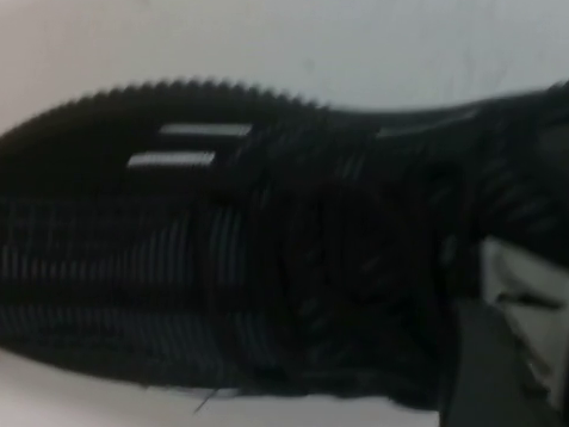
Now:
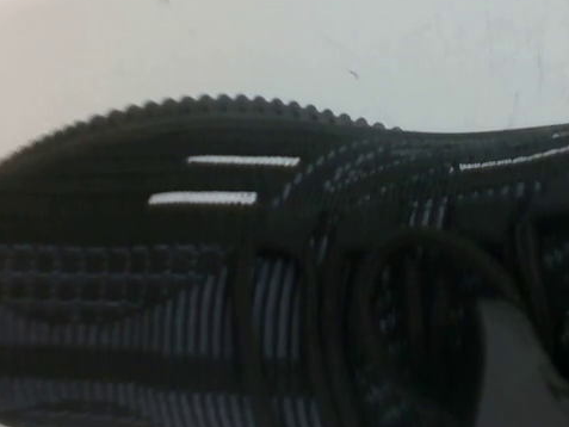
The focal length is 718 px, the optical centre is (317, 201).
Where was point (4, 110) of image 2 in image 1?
[12, 94]
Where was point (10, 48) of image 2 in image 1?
[18, 41]
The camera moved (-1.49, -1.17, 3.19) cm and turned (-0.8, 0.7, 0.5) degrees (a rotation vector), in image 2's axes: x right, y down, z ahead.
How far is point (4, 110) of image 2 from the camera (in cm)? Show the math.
In image 1: (12, 94)
Lens distortion: small
Corrected for the turn = (12, 94) rotated by (0.8, -0.7, -0.5) degrees = (0, 86)
Disparity in y = 86 - 110 = -24 px
Pixels from centre = 86 - 201 = -115 px
Depth = (focal length * move down - pixels from centre * move ahead) / disparity = (718 * (-1.17) - (-115) * 3.19) / (-24) = (-840.06 - (-366.85)) / (-24) = -473.21 / (-24) = 19.7 cm
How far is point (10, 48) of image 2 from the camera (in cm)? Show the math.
In image 1: (18, 41)
Lens distortion: small
Corrected for the turn = (18, 41) rotated by (0.8, -0.7, -0.5) degrees = (5, 32)
Disparity in y = 32 - 48 = -16 px
Pixels from centre = 32 - 201 = -169 px
Depth = (focal length * move down - pixels from centre * move ahead) / disparity = (718 * (-1.17) - (-169) * 3.19) / (-16) = (-840.06 - (-539.11)) / (-16) = -300.95 / (-16) = 18.8 cm
